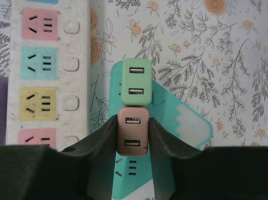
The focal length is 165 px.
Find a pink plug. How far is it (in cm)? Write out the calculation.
Pixel: (133, 131)
Opposite edges: (132, 156), (133, 107)
Size in pixels = sqrt((133 - 132)**2 + (156 - 107)**2) = 49 px
Physical size ~ 4.0 cm
Depth = focal length * physical size / size in pixels = 165 * 4.0 / 49 = 13.5 cm
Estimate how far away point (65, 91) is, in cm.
17.1
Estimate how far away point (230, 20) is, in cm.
26.4
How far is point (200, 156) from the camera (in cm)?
3.4
